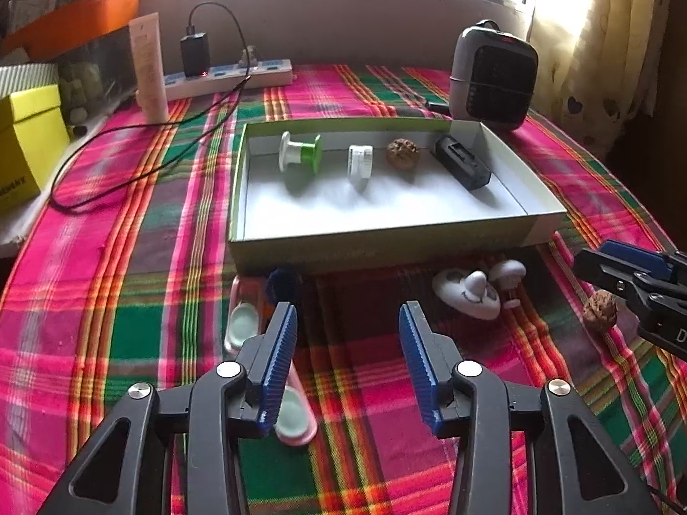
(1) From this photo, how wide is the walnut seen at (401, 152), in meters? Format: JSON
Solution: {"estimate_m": 0.03}
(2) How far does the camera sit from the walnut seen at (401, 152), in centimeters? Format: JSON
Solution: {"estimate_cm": 26}
